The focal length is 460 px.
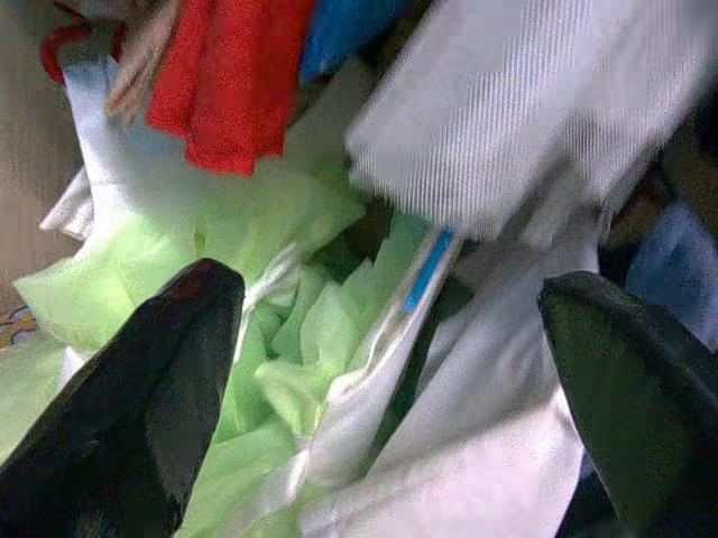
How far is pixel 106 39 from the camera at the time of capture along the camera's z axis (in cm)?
25.8

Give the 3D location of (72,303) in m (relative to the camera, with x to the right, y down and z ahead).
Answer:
(-0.191, 0.026, 0.295)

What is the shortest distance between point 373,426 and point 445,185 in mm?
200

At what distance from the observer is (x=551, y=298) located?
0.320 ft

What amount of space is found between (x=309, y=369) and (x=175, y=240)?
131mm

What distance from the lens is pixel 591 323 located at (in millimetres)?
81

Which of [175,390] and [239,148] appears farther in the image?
[239,148]

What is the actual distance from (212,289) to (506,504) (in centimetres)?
16.1

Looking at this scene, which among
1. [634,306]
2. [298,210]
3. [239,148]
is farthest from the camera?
[298,210]

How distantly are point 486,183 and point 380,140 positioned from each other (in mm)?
34

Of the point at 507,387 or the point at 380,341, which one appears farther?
the point at 380,341

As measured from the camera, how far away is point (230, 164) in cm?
17.7

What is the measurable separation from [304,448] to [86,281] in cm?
17.9

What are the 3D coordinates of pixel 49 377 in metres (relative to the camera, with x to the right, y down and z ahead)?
(-0.223, 0.082, 0.320)

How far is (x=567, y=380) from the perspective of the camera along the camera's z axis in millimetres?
93

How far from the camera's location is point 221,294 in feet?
0.266

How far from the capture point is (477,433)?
193 millimetres

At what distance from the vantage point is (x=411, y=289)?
250mm

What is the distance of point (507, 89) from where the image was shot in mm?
111

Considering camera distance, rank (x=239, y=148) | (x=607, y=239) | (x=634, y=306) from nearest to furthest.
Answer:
1. (x=634, y=306)
2. (x=239, y=148)
3. (x=607, y=239)

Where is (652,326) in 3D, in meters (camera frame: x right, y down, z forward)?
(0.046, 0.010, 0.070)

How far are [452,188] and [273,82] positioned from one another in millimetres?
91

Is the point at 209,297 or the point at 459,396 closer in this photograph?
the point at 209,297
